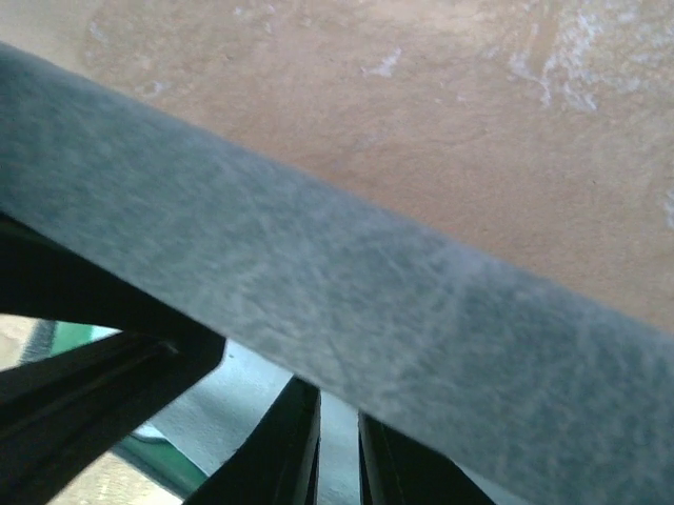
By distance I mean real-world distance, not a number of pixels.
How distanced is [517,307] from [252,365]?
0.10 metres

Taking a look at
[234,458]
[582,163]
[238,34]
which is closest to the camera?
[234,458]

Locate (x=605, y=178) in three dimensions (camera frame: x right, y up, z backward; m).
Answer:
(0.072, 0.019, -0.109)

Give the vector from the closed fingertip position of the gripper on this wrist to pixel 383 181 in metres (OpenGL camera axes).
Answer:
(0.013, 0.053, -0.025)

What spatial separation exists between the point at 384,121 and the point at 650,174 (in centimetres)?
7.2

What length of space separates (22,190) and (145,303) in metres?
0.03

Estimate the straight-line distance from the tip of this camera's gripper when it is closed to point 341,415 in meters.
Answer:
0.02

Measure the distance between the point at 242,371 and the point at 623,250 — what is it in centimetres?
10.9

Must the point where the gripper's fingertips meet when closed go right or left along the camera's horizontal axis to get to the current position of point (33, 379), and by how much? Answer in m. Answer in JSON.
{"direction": "left", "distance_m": 0.056}

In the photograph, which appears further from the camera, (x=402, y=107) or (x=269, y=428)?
(x=402, y=107)

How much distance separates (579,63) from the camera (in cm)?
11.4

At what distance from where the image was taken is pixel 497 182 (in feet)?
0.38

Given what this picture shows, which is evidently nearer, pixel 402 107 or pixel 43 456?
pixel 43 456

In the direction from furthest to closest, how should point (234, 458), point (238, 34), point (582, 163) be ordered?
point (238, 34), point (582, 163), point (234, 458)

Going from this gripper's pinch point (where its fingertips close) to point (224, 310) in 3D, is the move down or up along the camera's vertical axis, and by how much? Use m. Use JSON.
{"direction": "up", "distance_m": 0.028}

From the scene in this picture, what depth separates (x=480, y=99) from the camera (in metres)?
0.12

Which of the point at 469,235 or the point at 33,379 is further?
the point at 469,235

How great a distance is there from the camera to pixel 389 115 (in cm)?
12.3

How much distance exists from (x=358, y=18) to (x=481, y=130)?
53mm

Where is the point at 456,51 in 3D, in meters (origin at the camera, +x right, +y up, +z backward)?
(0.035, 0.059, -0.121)

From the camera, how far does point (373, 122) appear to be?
0.12 meters

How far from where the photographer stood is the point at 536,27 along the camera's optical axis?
117 millimetres

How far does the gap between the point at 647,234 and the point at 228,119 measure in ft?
0.41

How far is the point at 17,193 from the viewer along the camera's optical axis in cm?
4.2

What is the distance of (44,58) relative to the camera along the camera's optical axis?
150 mm

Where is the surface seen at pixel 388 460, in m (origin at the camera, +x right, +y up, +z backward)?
(0.008, -0.032, -0.062)

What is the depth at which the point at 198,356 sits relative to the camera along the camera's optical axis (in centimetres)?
8.9
